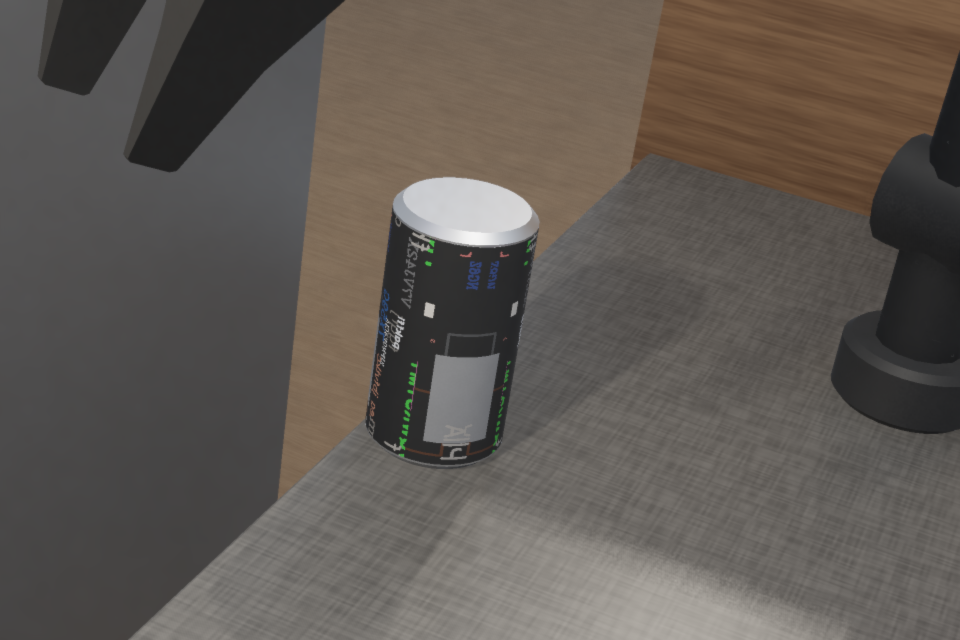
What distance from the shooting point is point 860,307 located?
988 millimetres

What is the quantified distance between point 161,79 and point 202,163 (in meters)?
0.771

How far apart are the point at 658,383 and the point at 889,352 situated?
0.397 ft

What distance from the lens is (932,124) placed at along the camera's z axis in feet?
3.530

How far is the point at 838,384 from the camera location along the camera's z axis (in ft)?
2.887

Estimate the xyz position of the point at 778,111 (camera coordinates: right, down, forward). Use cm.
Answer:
(20.1, -14.1, 111.5)

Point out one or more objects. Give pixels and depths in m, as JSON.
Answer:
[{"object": "can", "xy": [450, 321], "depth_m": 0.727}]

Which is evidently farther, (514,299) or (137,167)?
(137,167)

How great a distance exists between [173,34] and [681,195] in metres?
0.753

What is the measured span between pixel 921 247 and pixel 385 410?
0.286 m

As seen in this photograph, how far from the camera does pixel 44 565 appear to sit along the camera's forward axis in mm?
1111

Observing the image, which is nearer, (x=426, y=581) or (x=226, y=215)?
(x=426, y=581)

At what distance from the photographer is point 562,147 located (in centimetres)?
348.4

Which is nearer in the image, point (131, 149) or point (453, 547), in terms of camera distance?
point (131, 149)

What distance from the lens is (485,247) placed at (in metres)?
0.711

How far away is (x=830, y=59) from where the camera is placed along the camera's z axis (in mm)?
1087

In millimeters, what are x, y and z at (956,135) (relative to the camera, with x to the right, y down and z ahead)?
(233, -90, 810)

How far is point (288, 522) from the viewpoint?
71.4 cm
